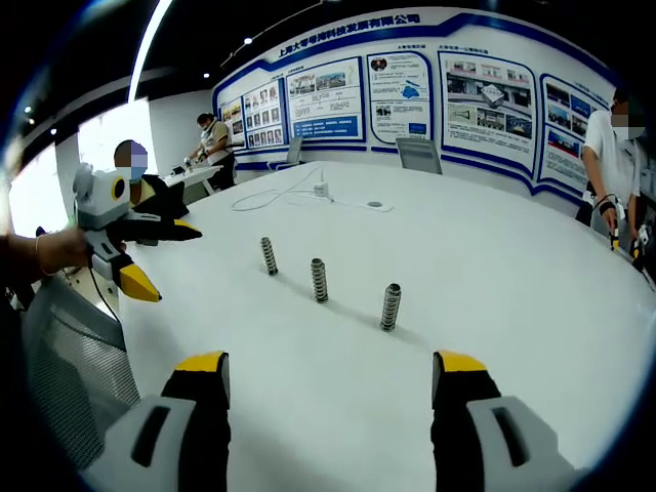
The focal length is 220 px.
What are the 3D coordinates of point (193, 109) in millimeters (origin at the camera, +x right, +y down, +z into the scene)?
(-2970, -3091, 3117)

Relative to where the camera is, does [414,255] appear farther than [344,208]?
No

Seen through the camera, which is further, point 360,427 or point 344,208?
point 344,208

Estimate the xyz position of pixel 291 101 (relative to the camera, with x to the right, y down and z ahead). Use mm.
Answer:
(-561, -2111, 2431)

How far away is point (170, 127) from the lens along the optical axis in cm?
290.5

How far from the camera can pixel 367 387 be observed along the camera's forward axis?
0.16 meters

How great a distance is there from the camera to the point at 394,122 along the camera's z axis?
1881 mm

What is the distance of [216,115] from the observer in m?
3.54

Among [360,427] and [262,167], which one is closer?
[360,427]

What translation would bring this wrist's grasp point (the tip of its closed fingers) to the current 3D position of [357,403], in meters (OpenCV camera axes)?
(0.018, 0.067, 0.026)

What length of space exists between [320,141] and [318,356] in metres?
2.82

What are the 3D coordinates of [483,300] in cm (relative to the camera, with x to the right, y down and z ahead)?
(20.5, 6.4, 23.4)

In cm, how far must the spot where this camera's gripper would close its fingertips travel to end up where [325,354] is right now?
8.4

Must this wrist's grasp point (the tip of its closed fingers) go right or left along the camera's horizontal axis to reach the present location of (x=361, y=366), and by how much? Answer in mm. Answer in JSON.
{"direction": "right", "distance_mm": 24}

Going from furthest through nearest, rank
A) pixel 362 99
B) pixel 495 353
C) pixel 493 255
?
pixel 362 99, pixel 493 255, pixel 495 353

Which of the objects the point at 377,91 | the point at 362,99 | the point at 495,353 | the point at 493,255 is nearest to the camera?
the point at 495,353

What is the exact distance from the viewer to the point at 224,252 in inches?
15.08

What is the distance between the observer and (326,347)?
205 millimetres

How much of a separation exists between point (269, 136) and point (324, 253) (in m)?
3.41

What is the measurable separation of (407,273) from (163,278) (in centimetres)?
43.2

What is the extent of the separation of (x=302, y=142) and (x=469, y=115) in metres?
2.17

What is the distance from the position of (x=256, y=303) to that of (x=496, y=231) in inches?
20.44

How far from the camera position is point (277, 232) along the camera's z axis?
44.1 cm

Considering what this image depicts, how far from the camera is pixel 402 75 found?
1.52m

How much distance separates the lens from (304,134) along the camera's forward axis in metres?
2.63

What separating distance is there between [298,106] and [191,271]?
9.558 ft

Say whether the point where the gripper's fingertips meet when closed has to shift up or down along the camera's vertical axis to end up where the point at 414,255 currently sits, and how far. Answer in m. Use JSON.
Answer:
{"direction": "up", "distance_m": 0.058}
